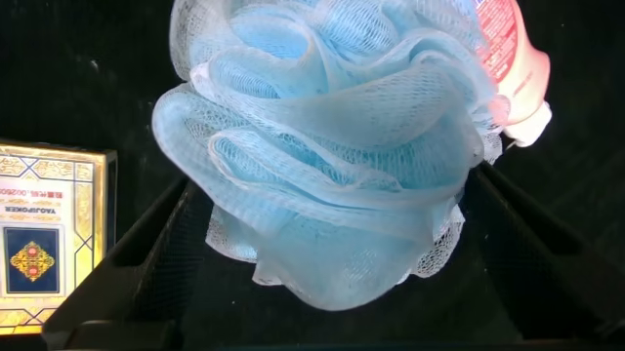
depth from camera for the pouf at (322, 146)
The depth of the pouf at (322, 146) is 3.5 inches.
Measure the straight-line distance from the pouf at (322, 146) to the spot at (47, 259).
The direct distance between the pouf at (322, 146) and the spot at (47, 259) works out to 6.1 inches.
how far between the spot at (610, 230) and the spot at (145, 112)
The distance from the spot at (610, 230) to the spot at (145, 112) is 14.6 inches.
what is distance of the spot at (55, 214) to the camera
By my estimate, the spot at (55, 214) is 5.9 inches from the camera.
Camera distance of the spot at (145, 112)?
Along the camera's viewing axis, the spot at (145, 112) is 6.4 inches out.
